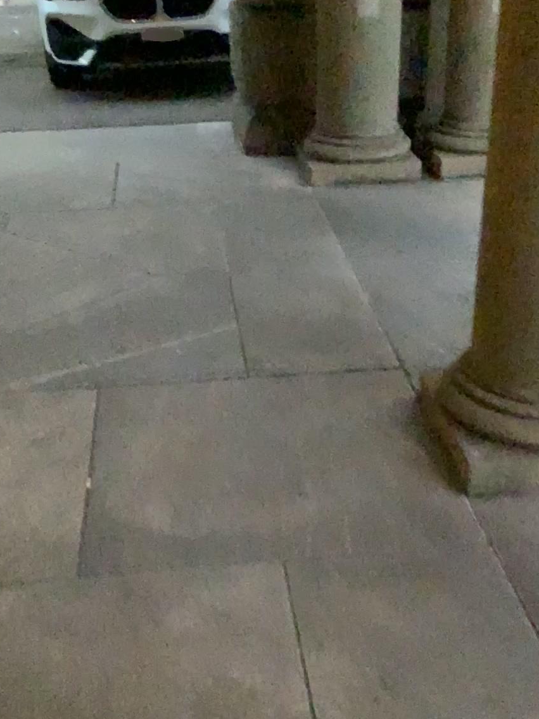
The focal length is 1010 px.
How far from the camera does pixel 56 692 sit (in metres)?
1.98

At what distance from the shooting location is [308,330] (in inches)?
142

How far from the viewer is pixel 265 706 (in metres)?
1.94

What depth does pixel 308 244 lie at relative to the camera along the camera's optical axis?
14.4 ft

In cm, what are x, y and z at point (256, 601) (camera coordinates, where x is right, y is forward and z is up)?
(-3, 223, -54)

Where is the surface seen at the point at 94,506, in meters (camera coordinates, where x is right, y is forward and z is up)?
(-0.45, 2.59, -0.38)

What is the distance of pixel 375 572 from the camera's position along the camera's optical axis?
7.62 feet

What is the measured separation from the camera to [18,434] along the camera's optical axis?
293cm

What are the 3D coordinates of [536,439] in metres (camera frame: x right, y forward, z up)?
(0.70, 2.63, -0.21)

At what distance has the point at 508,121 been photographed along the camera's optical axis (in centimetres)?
241

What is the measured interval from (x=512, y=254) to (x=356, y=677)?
112 centimetres

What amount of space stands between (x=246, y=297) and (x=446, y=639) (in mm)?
2009

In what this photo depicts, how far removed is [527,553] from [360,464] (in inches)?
22.1

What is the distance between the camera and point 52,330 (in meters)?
3.63

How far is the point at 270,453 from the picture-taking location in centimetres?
282
